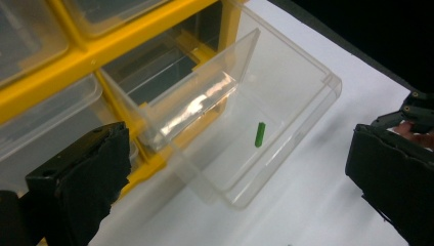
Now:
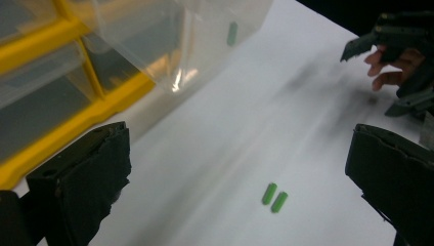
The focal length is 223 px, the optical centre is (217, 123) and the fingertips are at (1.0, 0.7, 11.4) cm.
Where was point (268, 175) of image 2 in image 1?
[288, 237]
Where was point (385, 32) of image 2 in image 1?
[413, 113]
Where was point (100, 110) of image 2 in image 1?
[146, 173]
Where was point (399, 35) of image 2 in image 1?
[428, 117]
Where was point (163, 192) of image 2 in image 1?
out of view
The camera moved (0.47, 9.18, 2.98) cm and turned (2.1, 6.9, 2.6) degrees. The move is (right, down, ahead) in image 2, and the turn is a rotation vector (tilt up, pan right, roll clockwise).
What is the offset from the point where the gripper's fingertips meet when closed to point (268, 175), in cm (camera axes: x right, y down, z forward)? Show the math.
Same point in image 1: (288, 237)
Lens distortion: small
Without the rotation = (288, 237) rotated by (-2.1, -6.9, -2.6) degrees = (266, 241)
Parallax in y = 241 − 175 = 66 px
Pixels from centre = 241 − 123 = 118 px
Depth = (focal length × move down − pixels from centre × move ahead) / parallax = (223 × 9.18 − 118 × 2.98) / 66 = (2047.14 − 351.64) / 66 = 1695.5 / 66 = 25.7 cm
Right of the camera = (x − centre x) × depth / focal length = (268 − 217) × 25.7 / 223 = 5.9 cm
Down from the camera = (y − centre y) × depth / focal length = (175 − 123) × 25.7 / 223 = 6.0 cm
Offset = (right, down, depth) − fingertips = (5.9, 6.0, 25.7) − (1.0, 0.7, 11.4) = (4.9, 5.3, 14.3) cm
Between the fingers? no
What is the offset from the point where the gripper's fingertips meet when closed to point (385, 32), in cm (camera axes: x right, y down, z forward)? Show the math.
Same point in image 1: (413, 113)
Lens distortion: small
Without the rotation = (413, 113) rotated by (-2.1, -6.9, -2.6) degrees = (369, 114)
Parallax in y = 114 − 32 = 82 px
Pixels from centre = 114 − 123 = -9 px
Depth = (focal length × move down − pixels from centre × move ahead) / parallax = (223 × 9.18 − (-9) × 2.98) / 82 = (2047.14 − (-26.82)) / 82 = 2073.96 / 82 = 25.3 cm
Right of the camera ≈ 19.3 cm
Down from the camera ≈ -10.5 cm
Offset = (right, down, depth) − fingertips = (19.3, -10.5, 25.3) − (1.0, 0.7, 11.4) = (18.3, -11.2, 13.9) cm
Between the fingers? no
